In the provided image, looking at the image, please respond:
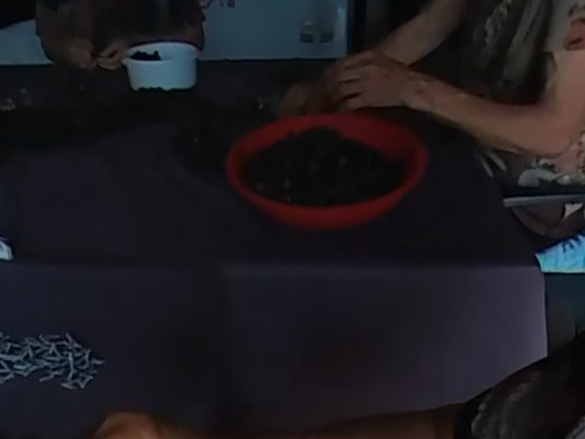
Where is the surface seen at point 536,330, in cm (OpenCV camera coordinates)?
(27.7, 12.6, 69.9)

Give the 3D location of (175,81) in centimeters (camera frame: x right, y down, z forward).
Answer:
(-24.9, -29.3, 125.8)

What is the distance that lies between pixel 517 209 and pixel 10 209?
766 mm

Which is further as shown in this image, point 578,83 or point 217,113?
point 217,113

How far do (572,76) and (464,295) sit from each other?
32.0 centimetres

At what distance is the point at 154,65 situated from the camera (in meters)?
1.224

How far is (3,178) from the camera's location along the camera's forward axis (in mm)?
909

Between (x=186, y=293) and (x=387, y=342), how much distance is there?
0.786 feet

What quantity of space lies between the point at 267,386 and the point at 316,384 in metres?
0.059

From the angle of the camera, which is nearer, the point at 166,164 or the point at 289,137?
the point at 289,137

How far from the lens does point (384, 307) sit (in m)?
0.688

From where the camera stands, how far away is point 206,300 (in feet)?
2.115

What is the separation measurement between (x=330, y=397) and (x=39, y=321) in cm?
34.1

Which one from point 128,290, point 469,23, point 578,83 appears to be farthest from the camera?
point 469,23

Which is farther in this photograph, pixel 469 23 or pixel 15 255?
pixel 469 23

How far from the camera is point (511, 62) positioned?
88.4cm

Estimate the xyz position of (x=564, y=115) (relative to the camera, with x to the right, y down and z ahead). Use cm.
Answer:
(34.8, -13.4, 79.0)

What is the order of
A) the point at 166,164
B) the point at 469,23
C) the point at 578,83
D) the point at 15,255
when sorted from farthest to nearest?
the point at 469,23, the point at 166,164, the point at 578,83, the point at 15,255

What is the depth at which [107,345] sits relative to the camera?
25.75 inches

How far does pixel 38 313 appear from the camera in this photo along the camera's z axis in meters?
0.636

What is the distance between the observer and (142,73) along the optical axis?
48.77 inches

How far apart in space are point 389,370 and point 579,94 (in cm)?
42.9

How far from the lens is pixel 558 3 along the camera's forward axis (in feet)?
2.498
